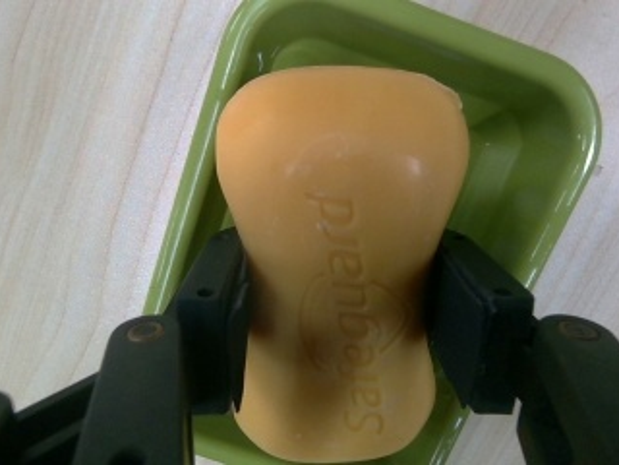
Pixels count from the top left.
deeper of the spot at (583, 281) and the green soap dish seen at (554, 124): the spot at (583, 281)
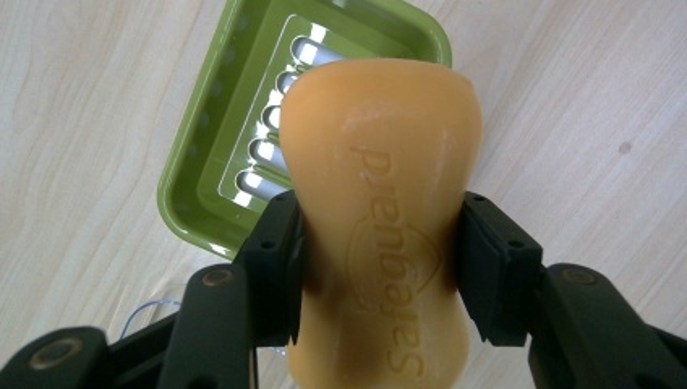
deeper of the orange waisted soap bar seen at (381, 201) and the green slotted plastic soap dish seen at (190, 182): the green slotted plastic soap dish
